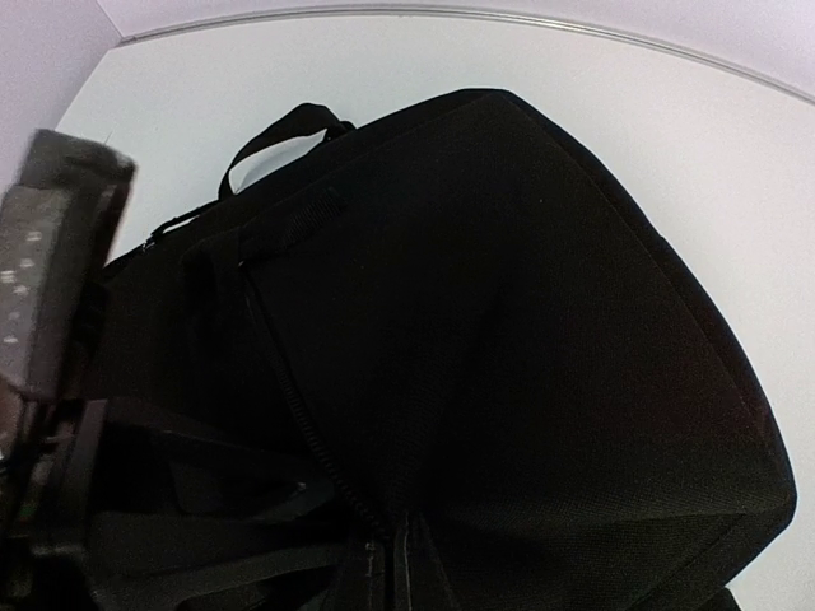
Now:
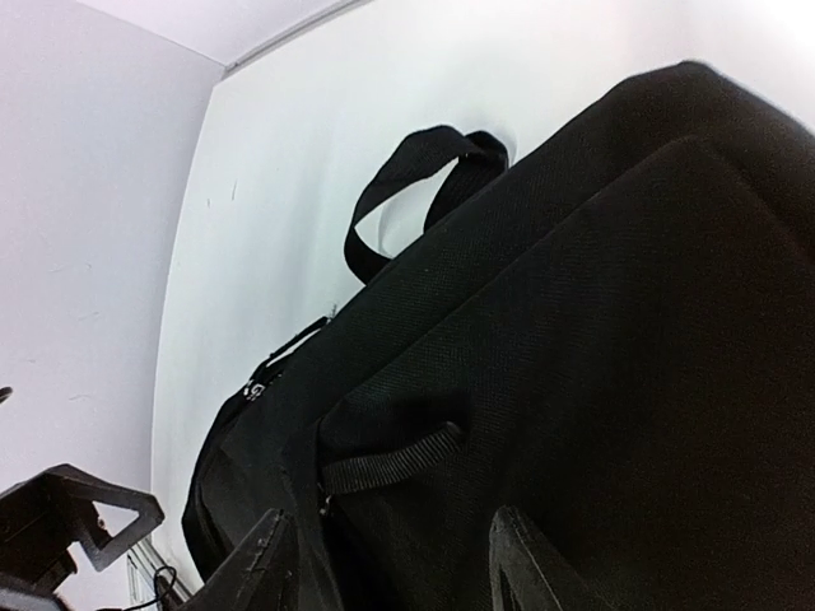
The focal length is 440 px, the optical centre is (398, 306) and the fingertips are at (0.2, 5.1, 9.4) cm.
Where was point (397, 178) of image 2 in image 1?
[284, 130]
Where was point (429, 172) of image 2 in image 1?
[309, 132]
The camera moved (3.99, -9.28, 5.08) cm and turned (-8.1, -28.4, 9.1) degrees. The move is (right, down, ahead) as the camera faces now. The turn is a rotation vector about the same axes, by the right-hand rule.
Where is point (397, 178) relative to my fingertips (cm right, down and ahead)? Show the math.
Match in image 1: (284, 130)
Lens distortion: too large to triangulate
Depth ≈ 22.9 cm
Right of the camera = (x − centre x) × depth ÷ focal length = (397 − 398) × 22.9 ÷ 440 = -0.1 cm
Down from the camera = (y − centre y) × depth ÷ focal length = (178 − 306) × 22.9 ÷ 440 = -6.7 cm
From the fingertips = (right, down, depth) − fingertips = (-0.1, -6.7, 22.9) − (0.2, 5.1, 9.4) = (-0.3, -11.8, 13.5) cm
Between the fingers? no
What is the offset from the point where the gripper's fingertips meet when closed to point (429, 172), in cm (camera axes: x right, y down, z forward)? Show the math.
Match in image 1: (309, 132)
Lens distortion: too large to triangulate
Depth ≈ 21.9 cm
Right of the camera ≈ 1.6 cm
Down from the camera ≈ -6.9 cm
From the fingertips = (right, down, depth) − fingertips = (1.6, -6.9, 21.9) − (0.2, 5.1, 9.4) = (1.4, -12.0, 12.5) cm
Between the fingers? no
